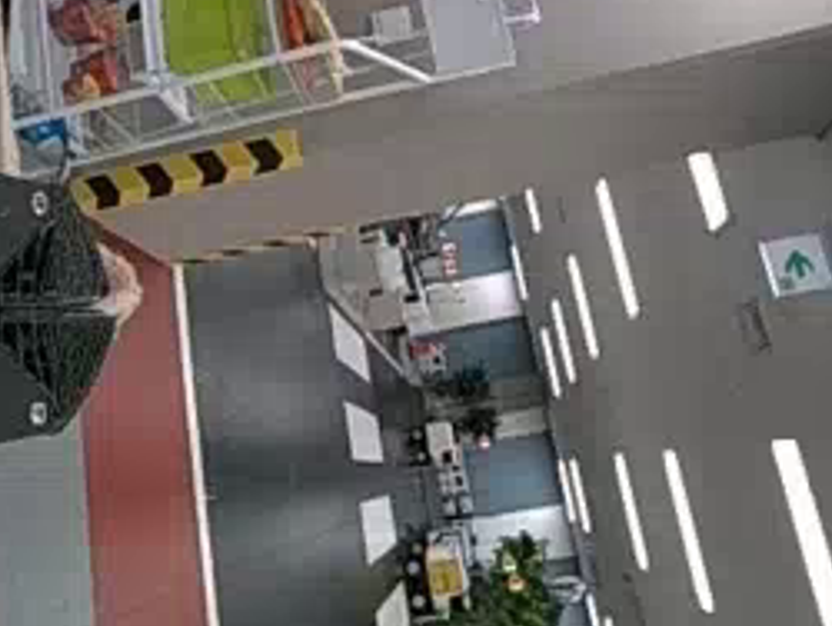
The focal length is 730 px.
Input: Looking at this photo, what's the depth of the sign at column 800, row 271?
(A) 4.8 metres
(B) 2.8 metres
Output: B
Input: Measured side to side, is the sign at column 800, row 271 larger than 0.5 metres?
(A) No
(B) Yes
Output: A
